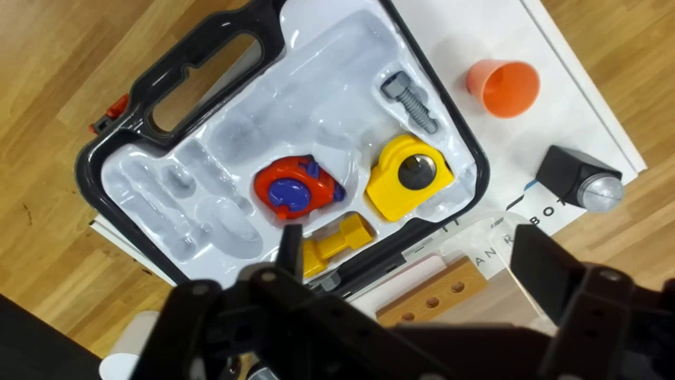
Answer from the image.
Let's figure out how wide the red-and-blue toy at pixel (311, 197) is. I'd say 5.9 cm.
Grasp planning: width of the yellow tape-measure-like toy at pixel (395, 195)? My estimate is 6.4 cm.
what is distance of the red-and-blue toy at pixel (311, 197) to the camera Somewhere near 30.9 cm.
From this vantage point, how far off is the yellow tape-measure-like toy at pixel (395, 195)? The camera is 29.7 cm from the yellow tape-measure-like toy at pixel (395, 195).
